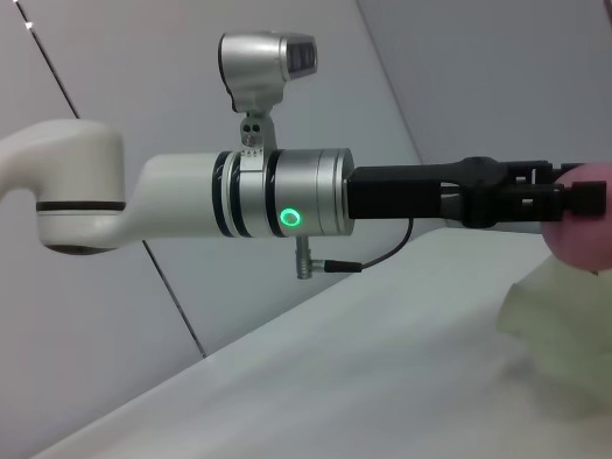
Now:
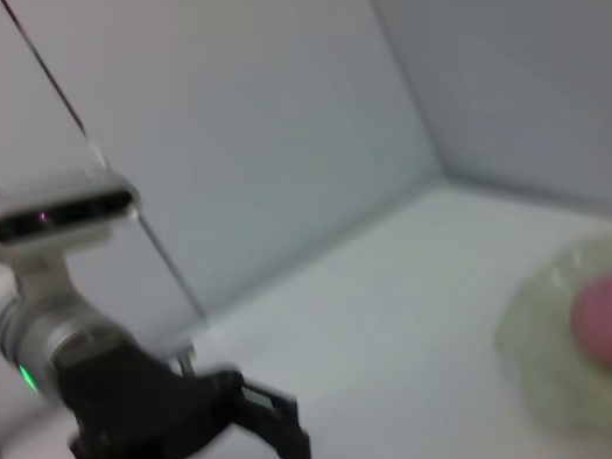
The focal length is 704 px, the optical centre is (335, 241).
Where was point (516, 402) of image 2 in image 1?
[521, 397]
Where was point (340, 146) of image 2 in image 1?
hidden
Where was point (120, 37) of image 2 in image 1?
[145, 89]
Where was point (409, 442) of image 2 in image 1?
[414, 437]
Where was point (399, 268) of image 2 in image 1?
[401, 306]
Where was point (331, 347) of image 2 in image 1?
[335, 371]
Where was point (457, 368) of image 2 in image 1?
[461, 376]
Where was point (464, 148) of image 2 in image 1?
hidden
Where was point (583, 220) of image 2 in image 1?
hidden
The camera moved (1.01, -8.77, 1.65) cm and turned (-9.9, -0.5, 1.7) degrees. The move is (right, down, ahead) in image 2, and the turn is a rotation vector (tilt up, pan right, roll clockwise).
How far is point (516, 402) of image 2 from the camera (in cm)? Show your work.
In image 1: (521, 397)
Lens distortion: small
With the camera's turn undone = (521, 397) rotated by (9.9, 0.5, -1.7) degrees = (526, 268)
Disparity in y = 268 - 402 = -134 px
Pixels from centre = 268 - 241 = 27 px
Depth = (focal length * move down - pixels from centre * move ahead) / disparity = (704 * (-8.77) - 27 * 1.65) / (-134) = (-6174.08 - 44.55) / (-134) = -6218.63 / (-134) = 46.4 cm
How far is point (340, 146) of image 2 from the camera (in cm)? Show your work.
In image 1: hidden, so can't triangulate
Estimated depth ≈ 87.2 cm
